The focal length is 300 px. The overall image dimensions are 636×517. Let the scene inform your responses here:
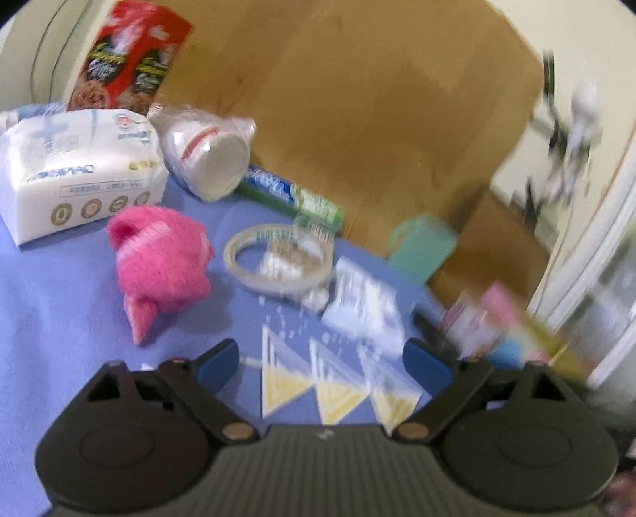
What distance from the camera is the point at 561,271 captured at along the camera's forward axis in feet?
2.122

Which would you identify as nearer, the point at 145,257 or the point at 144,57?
the point at 145,257

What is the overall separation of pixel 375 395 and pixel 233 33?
0.507 meters

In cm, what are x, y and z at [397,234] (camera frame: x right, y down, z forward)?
(11.6, -6.1, 46.5)

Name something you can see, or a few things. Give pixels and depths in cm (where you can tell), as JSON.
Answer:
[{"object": "tabletop", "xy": [60, 318]}, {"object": "cream wall", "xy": [620, 80]}, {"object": "pink plush toy", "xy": [161, 261], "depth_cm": 12.0}]

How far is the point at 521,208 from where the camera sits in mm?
541

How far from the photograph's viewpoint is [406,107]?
0.420m

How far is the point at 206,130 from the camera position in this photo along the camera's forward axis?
282 millimetres

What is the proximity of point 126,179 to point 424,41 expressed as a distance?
0.473 metres

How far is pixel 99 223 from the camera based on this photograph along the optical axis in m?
0.175

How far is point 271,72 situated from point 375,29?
0.181 meters

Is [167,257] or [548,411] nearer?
[548,411]

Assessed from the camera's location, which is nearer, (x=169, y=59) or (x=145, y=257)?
(x=145, y=257)

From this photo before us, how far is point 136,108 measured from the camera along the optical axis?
0.833 feet

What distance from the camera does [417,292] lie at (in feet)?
1.437

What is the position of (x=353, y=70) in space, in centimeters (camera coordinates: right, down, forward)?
(4.3, -31.5, 38.4)

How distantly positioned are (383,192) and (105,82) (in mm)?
453

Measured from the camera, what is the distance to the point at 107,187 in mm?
166
